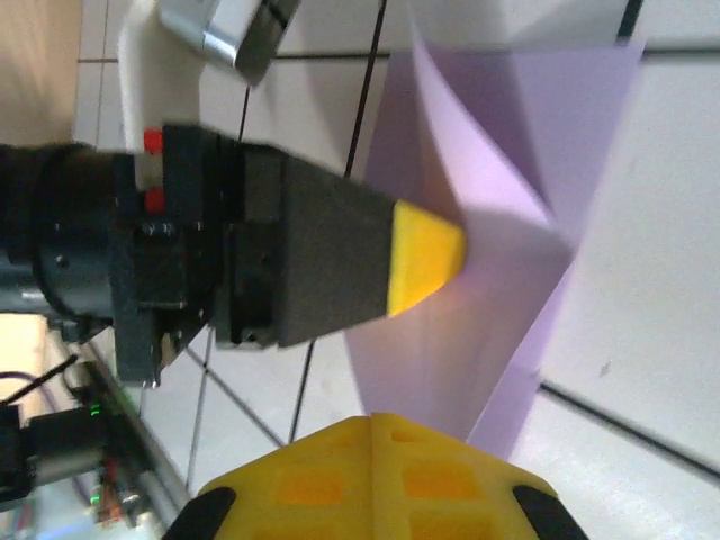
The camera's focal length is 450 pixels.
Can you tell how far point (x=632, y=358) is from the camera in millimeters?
I'd estimate 123 mm.

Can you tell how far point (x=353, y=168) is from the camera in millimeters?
I'd estimate 199 mm.

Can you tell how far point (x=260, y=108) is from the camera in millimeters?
I'd estimate 251 mm.

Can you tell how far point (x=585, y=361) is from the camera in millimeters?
I'd estimate 131 mm.

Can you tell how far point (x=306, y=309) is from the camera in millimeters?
I'd estimate 133 mm.

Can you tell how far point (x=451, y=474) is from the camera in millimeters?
I'd estimate 70 mm.

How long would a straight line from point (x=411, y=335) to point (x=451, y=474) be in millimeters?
Somewhere around 108 mm.

